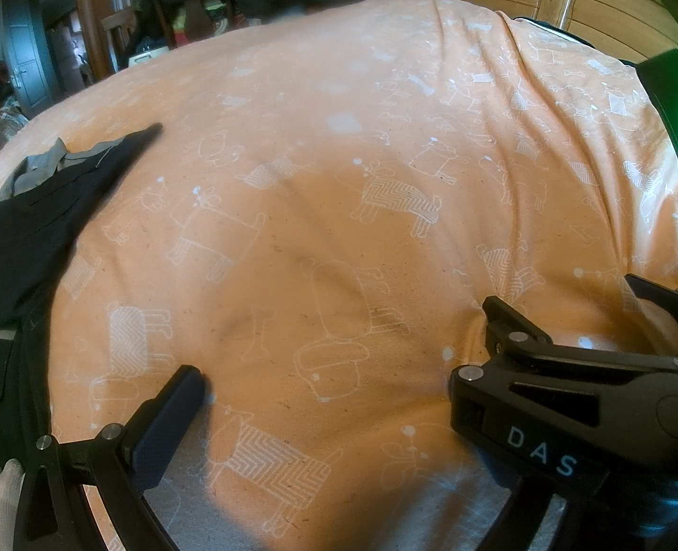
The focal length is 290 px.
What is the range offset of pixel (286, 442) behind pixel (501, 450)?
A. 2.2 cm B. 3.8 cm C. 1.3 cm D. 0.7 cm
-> B.
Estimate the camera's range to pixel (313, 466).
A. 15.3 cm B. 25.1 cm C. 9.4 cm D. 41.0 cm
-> C.
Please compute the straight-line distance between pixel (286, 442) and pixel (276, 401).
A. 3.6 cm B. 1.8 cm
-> B.
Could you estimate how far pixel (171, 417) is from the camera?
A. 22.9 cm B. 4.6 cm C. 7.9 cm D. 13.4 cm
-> C.
